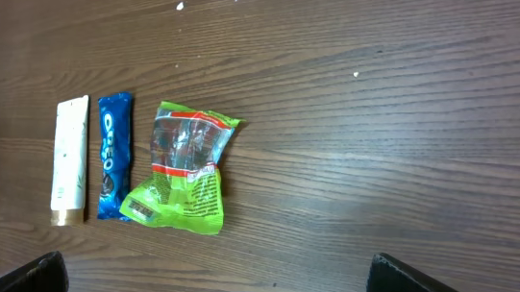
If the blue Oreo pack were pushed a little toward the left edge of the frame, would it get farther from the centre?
yes

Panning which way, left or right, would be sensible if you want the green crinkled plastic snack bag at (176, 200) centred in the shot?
left

